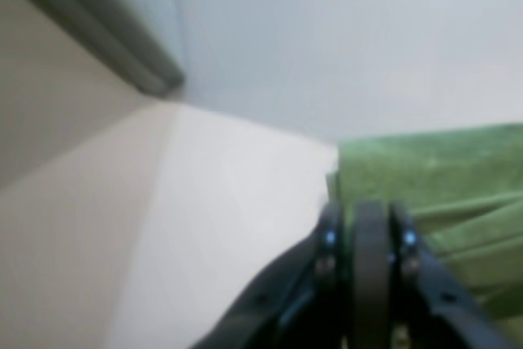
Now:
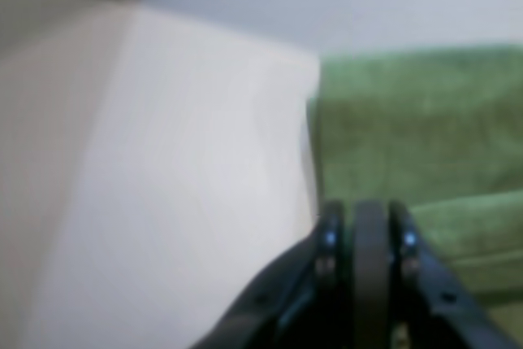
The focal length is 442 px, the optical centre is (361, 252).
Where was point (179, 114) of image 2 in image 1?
[219, 197]
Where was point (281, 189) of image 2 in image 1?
hidden
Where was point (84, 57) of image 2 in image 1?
[136, 148]
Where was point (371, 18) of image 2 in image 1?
[382, 110]
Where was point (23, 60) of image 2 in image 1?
[83, 151]
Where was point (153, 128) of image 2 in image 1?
[198, 209]
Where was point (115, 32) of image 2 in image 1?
[162, 126]
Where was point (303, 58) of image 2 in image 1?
[324, 147]
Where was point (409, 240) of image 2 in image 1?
on the gripper
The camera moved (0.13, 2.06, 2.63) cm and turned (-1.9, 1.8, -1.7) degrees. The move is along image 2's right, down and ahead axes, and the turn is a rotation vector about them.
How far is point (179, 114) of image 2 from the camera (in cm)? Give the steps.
In image 1: (219, 197)
Lens distortion: small
With the camera's turn undone = (219, 197) rotated by (1.9, -1.8, 1.7) degrees = (205, 177)
Shift in y = 177 - 114 = 63 px
Pixels from centre = 177 - 252 = -75 px
Depth = (focal length × move down - pixels from centre × move ahead) / shift = (442 × 2.06 - (-75) × 2.63) / 63 = (910.52 - (-197.25)) / 63 = 1107.77 / 63 = 17.6 cm
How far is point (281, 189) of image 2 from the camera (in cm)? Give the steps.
In image 1: hidden, so can't triangulate
Depth ≈ 16.6 cm
